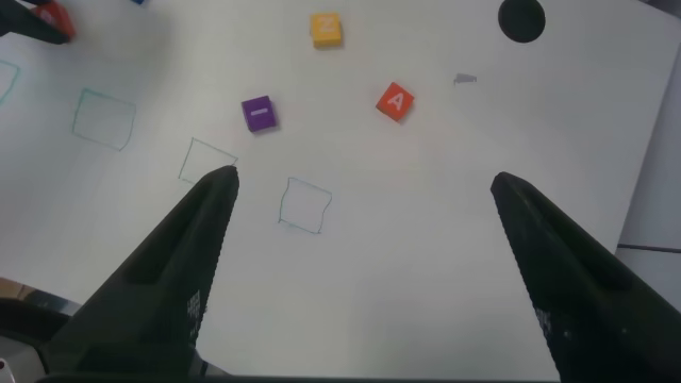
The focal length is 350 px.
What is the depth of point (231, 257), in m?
0.367
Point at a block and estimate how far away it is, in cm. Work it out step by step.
Position in the image: (396, 101)
Opposite edges: (387, 114), (404, 90)
Apparent span = sqrt((404 - 387)^2 + (114 - 90)^2) = 29 px
Real span ≈ 3.2 cm
Distance from the camera = focal length * real span / apparent span = 350 * 3.2 / 29 = 38.6 cm
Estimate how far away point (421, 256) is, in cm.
38.5
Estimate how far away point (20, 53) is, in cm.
35.6
